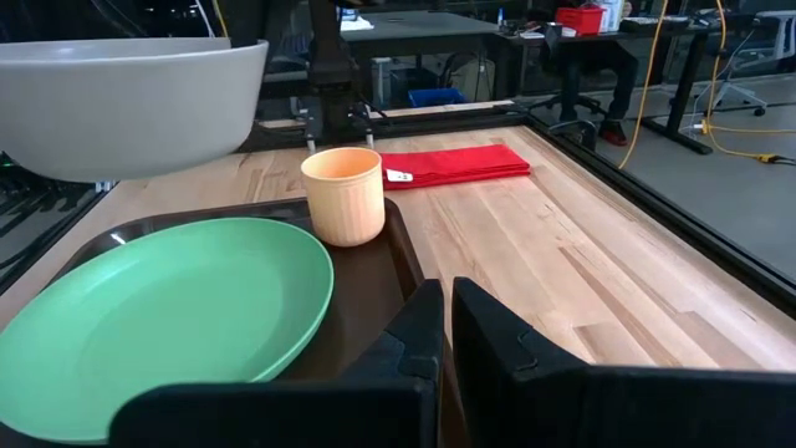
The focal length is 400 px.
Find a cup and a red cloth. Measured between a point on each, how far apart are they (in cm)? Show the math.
Cup: at (346, 194), depth ≈ 40.7 cm
Red cloth: at (454, 162), depth ≈ 63.6 cm
Offset across the image ≈ 15.3 cm
Depth offset = 63.6 - 40.7 = 22.9 cm
Distance = √(offset across the image² + depth offset²) = √(15.3² + 22.9²) = 27.5 cm
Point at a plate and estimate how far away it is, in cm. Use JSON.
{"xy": [163, 316], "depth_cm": 36.2}
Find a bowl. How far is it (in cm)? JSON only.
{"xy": [124, 102], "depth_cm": 18.5}
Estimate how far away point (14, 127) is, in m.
0.19
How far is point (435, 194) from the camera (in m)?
0.56
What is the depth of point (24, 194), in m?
1.90
